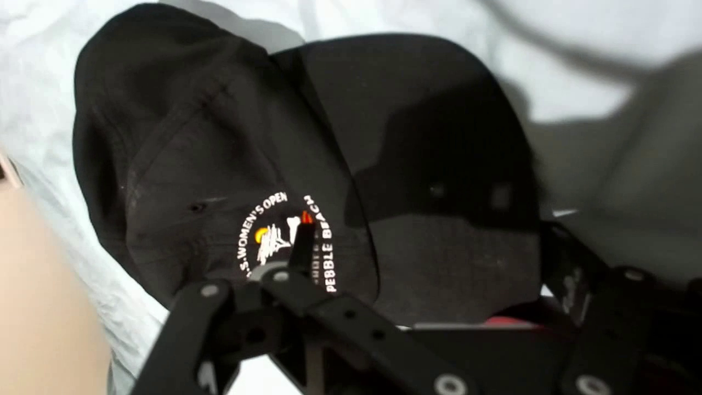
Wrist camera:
Input: Let me know the depth of the point at [41, 257]. Roughly is fine.
Output: 102 centimetres.
Input: I'd like to know which is nearer the camera: the point at [543, 143] or the black cap at [307, 164].
Output: The point at [543, 143].
Input: Straight-line distance, the point at [590, 75] to the black cap at [307, 164]? Roughly is fine.
Output: 12 centimetres.
Input: how far is it the point at [400, 24] to the point at [133, 41]
Roughly is fine.
Output: 15 centimetres.
Input: distance from camera to the point at [133, 41]? Roughly is fine.
Output: 21 centimetres.
